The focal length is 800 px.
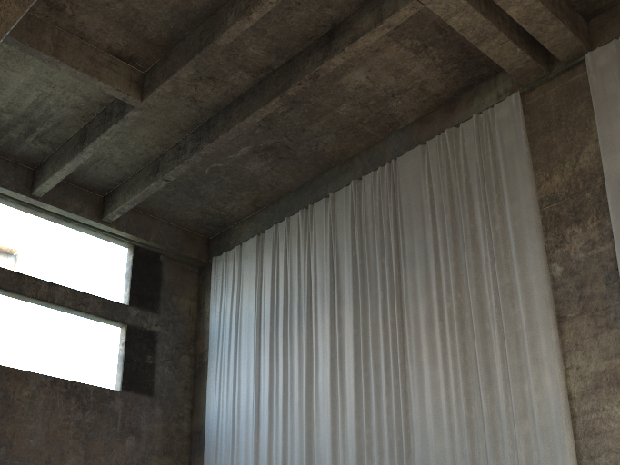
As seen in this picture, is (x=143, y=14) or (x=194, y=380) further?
(x=194, y=380)

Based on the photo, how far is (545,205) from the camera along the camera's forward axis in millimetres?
11282

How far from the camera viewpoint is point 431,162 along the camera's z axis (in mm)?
13070

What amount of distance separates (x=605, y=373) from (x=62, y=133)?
9.84 m

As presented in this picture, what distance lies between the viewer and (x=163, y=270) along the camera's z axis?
1697cm

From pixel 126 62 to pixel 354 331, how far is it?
5482 millimetres

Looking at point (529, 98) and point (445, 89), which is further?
point (445, 89)

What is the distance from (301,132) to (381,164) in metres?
1.51

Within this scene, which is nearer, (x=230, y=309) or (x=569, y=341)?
(x=569, y=341)

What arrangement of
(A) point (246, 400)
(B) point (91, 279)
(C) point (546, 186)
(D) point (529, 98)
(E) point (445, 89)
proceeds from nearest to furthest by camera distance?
1. (C) point (546, 186)
2. (D) point (529, 98)
3. (E) point (445, 89)
4. (A) point (246, 400)
5. (B) point (91, 279)

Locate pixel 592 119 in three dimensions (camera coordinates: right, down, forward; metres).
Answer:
(3.94, -1.57, 11.19)

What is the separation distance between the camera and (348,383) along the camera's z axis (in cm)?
1280

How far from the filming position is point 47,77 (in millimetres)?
13070

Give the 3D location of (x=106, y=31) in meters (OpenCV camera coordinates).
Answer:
(-2.93, -2.88, 12.16)

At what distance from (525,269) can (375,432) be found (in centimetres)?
340

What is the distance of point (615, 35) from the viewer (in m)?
11.4

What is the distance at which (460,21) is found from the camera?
1112 cm

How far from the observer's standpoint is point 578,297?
34.0ft

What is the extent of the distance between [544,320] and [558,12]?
4.23 metres

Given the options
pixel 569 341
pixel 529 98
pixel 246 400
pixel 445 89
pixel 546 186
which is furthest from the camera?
pixel 246 400

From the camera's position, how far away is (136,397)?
50.5 feet

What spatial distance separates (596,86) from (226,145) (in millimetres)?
6503

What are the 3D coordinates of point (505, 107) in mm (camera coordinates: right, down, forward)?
(2971, -1878, 12248)
